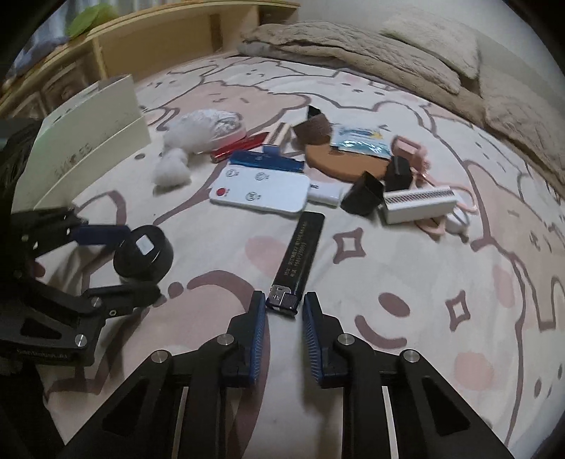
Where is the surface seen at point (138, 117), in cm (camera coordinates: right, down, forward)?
(-21.0, -18.1, 22.2)

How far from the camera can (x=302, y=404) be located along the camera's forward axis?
9.1 centimetres

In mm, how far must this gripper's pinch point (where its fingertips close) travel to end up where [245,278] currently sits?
31

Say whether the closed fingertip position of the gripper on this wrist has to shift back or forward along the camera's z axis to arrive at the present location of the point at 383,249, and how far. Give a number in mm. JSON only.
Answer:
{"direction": "forward", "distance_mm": 20}

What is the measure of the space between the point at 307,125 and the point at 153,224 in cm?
18.4

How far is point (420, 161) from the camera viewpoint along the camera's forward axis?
17.5 centimetres

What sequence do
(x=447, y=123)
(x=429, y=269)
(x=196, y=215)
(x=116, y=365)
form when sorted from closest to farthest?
(x=116, y=365) < (x=429, y=269) < (x=196, y=215) < (x=447, y=123)

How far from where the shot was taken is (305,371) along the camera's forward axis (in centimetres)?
10.3

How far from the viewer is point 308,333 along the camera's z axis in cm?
9.5

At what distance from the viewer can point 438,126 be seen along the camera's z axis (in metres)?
0.301

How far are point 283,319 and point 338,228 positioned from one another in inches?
3.14

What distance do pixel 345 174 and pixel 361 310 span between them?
125 millimetres

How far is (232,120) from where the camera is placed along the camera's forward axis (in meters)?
0.244

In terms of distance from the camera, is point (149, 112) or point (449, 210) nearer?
point (449, 210)

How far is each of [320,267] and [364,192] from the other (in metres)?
0.067

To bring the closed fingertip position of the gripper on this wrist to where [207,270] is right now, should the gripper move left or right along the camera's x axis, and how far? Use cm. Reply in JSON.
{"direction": "left", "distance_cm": 5.3}

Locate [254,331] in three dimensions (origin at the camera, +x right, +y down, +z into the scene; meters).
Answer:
(-0.013, 0.038, 0.087)

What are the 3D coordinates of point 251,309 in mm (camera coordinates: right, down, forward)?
(-16, 33, 105)

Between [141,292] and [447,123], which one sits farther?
[447,123]

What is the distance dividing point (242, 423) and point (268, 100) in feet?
1.477

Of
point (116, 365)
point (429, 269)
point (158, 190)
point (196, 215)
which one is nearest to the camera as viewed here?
point (116, 365)

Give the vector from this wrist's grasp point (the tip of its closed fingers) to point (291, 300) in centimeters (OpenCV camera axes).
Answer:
(0.3, -0.4, -0.9)

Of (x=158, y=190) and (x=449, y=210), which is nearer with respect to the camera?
(x=449, y=210)

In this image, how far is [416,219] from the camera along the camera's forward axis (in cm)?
15.6

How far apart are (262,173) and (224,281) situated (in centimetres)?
10.0

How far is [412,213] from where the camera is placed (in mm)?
150

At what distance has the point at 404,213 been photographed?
15.1cm
